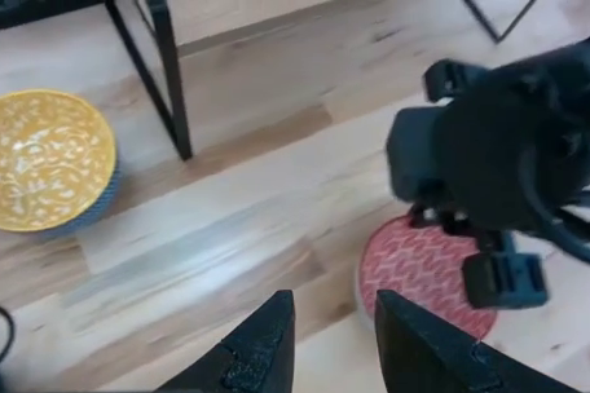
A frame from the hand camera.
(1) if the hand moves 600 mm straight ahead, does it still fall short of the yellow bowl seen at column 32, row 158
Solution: no
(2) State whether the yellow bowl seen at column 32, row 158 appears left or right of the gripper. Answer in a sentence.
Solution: In this image, the yellow bowl seen at column 32, row 158 sits on the gripper's left.
